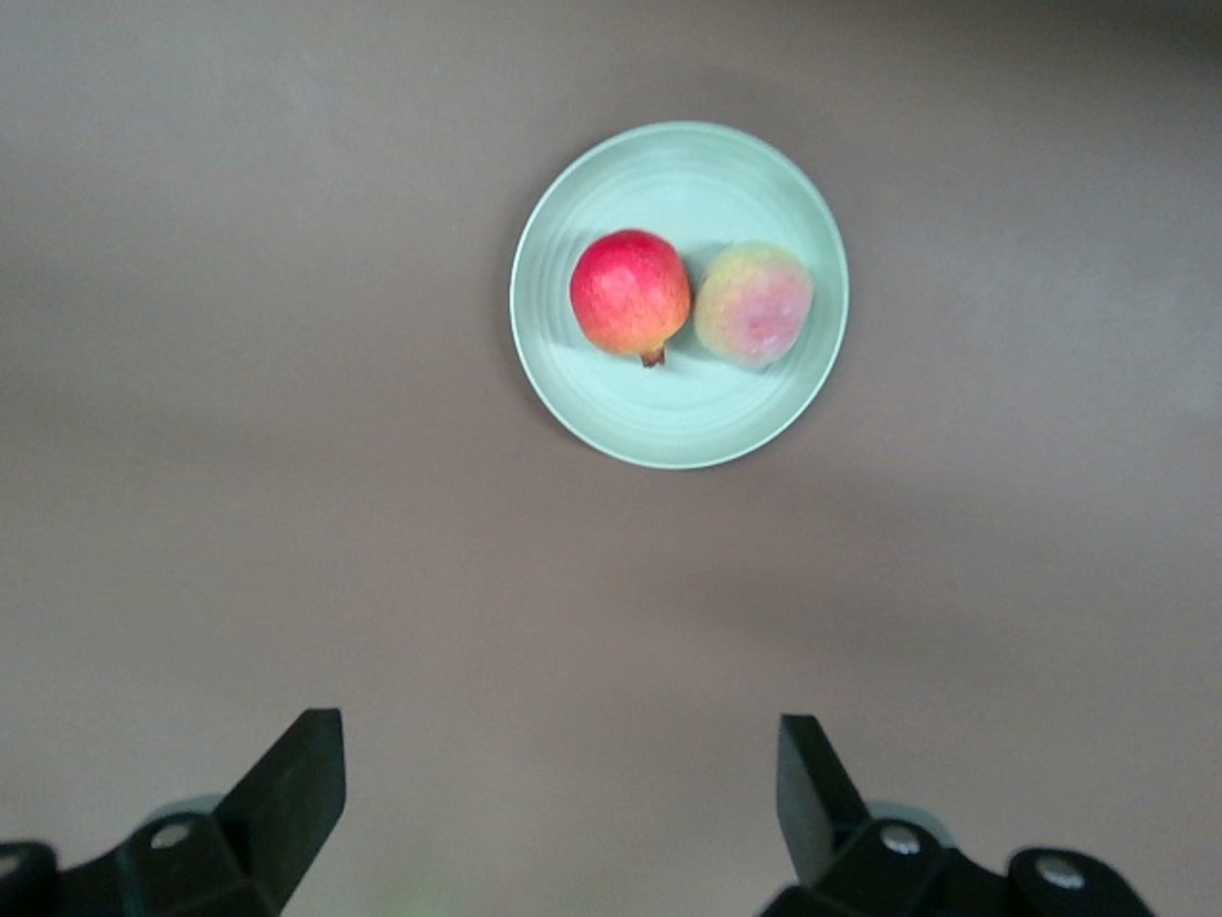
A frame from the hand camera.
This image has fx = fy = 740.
Is this statement true or false: the green plate at 707,186 is larger than the fruit at 631,291 in real life?
True.

Would the green plate at 707,186 take up more room on the table than the fruit at 631,291?
Yes.

